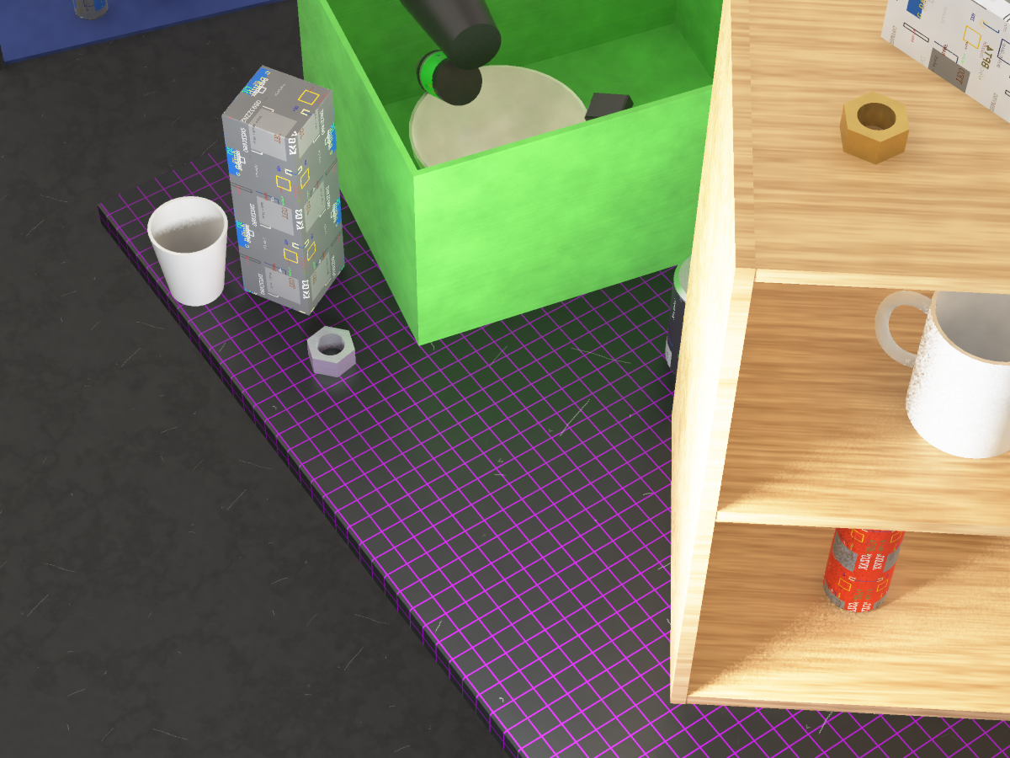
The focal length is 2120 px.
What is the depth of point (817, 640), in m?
1.709
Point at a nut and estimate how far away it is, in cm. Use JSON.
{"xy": [328, 342], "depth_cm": 189.7}
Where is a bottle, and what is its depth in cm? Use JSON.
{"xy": [448, 79], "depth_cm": 190.6}
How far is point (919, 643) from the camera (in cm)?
170.9
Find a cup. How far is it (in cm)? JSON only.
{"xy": [190, 248], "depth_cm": 194.3}
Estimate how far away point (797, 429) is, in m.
1.519
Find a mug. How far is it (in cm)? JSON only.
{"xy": [953, 378], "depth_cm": 145.0}
